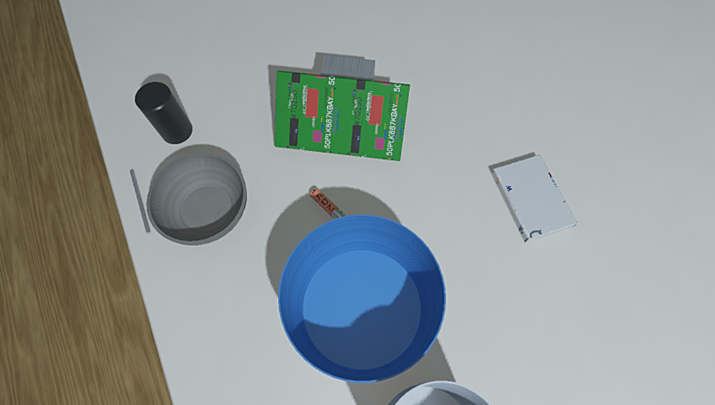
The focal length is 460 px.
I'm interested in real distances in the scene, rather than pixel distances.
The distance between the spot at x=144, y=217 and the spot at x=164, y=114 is 9.9 cm.
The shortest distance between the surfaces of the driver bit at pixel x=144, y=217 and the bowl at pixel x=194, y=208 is 2.1 cm.
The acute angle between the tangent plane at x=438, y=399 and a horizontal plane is 0°.
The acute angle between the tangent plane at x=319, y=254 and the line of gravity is 11°.
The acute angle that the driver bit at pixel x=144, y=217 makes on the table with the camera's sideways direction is 67°.
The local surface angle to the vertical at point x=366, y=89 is 46°.
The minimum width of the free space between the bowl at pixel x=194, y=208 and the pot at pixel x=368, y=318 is 7.0 cm.
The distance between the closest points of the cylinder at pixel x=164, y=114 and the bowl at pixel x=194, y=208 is 3.6 cm.
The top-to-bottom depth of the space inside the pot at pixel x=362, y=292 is 6.3 cm.
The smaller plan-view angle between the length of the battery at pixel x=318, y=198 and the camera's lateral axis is 45°.
